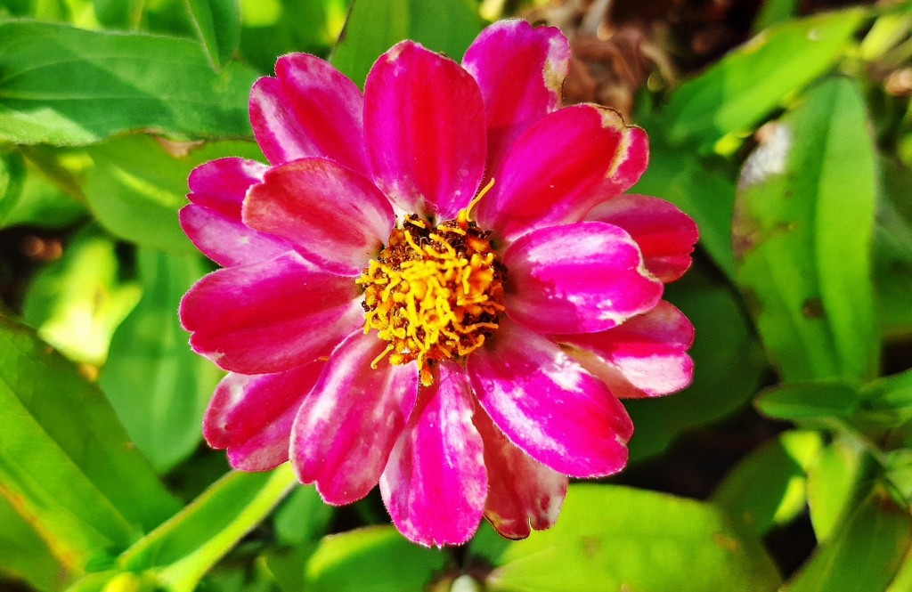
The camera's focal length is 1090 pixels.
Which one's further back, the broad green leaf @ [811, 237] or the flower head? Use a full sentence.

In this photo, of the broad green leaf @ [811, 237] and the flower head, the more distant one is the broad green leaf.

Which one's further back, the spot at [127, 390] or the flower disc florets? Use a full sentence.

In this photo, of the spot at [127, 390] and the flower disc florets, the more distant one is the spot at [127, 390].

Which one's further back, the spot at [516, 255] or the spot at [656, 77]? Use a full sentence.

In this photo, of the spot at [516, 255] and the spot at [656, 77], the more distant one is the spot at [656, 77].

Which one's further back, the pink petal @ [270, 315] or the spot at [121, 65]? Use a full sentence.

In this photo, of the pink petal @ [270, 315] and the spot at [121, 65], the more distant one is the spot at [121, 65].

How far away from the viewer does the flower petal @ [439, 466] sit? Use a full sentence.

The flower petal @ [439, 466] appears at a camera distance of 0.108 m.

